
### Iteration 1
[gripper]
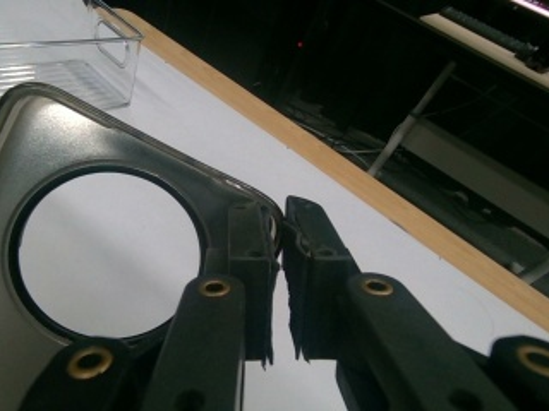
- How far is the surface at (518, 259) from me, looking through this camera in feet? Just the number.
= 6.1
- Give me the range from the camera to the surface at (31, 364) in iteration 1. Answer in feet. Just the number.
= 0.3
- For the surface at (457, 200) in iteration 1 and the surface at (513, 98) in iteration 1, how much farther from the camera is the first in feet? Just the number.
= 1.4

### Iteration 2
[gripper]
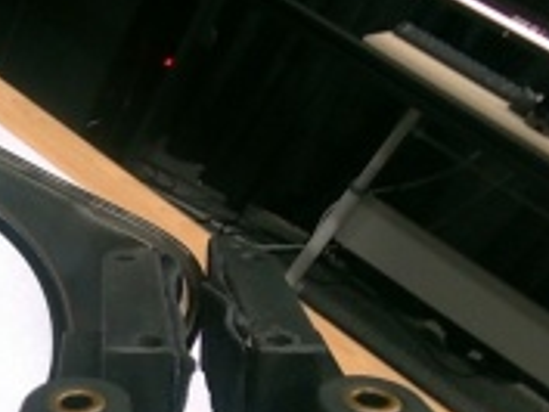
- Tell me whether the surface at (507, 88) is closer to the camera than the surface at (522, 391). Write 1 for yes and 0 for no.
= 1

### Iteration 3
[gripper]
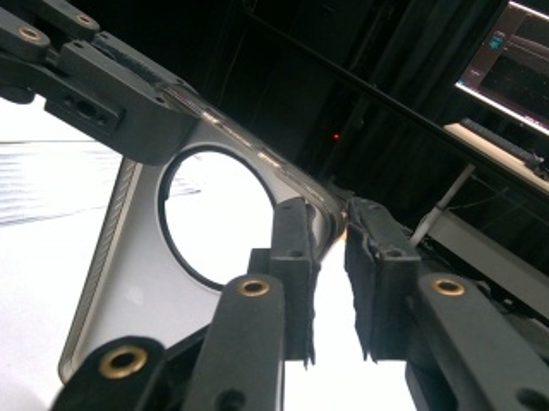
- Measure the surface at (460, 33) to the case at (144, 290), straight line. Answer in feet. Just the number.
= 6.8
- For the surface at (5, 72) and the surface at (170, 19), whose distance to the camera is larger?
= surface at (170, 19)
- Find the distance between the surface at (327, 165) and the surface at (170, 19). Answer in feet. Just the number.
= 2.8
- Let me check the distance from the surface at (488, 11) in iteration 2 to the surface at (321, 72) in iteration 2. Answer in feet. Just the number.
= 1.9
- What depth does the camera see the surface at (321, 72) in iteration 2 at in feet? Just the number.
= 6.8
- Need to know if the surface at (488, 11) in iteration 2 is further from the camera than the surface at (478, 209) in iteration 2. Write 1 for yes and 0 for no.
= 0
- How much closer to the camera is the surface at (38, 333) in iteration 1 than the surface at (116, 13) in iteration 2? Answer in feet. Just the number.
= 4.7
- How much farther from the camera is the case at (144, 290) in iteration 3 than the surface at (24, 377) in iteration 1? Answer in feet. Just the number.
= 0.2
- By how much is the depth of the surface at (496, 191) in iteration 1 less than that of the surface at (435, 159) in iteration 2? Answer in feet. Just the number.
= 0.8
